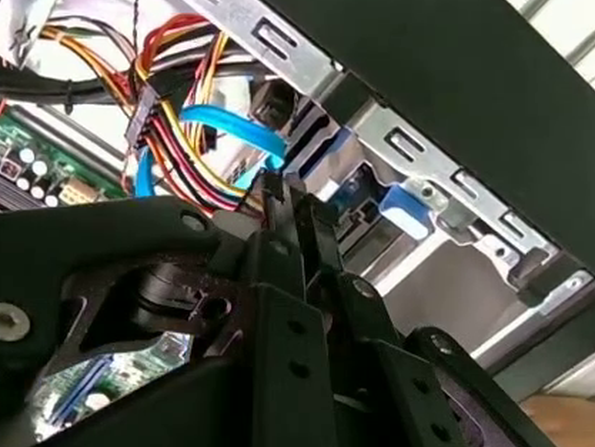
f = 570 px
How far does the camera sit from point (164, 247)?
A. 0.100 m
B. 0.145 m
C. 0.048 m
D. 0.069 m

A.

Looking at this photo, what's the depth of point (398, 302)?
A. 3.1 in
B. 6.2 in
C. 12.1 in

C.

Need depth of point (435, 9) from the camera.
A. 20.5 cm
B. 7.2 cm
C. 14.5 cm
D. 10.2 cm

C.

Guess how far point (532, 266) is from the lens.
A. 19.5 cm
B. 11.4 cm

A.

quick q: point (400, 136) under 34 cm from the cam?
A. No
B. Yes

B.

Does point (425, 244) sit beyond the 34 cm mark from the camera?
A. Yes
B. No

B.

